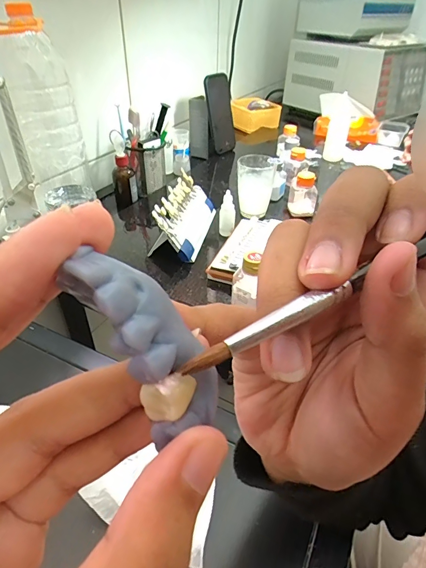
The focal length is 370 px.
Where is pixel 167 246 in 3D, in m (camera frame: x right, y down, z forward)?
(-0.065, -0.055, 0.525)

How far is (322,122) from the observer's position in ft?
3.49

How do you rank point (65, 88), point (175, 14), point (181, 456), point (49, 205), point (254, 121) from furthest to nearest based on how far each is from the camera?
1. point (254, 121)
2. point (175, 14)
3. point (49, 205)
4. point (65, 88)
5. point (181, 456)

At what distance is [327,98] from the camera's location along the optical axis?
3.164 ft

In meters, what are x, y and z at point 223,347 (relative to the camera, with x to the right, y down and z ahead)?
(0.002, 0.014, 0.080)

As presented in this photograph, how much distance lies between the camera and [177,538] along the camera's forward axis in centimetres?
6.7

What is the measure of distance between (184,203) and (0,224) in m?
0.27

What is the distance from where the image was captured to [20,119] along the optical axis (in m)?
0.52

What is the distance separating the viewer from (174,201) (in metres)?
0.54

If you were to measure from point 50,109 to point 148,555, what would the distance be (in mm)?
579

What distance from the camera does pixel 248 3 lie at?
1.43 m

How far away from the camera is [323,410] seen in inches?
4.84

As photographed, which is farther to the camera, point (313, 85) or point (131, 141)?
point (313, 85)

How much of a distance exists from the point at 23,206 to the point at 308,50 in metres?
0.95

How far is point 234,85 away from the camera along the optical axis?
201.7 cm

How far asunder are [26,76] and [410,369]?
57.0cm

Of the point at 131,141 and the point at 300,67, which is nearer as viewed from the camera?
the point at 131,141

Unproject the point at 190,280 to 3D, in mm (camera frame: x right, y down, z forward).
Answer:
(-31, -4, 504)

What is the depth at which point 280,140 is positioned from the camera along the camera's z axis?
866 millimetres

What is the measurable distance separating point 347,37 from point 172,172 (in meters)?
0.66

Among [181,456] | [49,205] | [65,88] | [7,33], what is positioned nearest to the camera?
[181,456]

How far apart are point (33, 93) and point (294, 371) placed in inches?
21.94

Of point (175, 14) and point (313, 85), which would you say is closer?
point (175, 14)
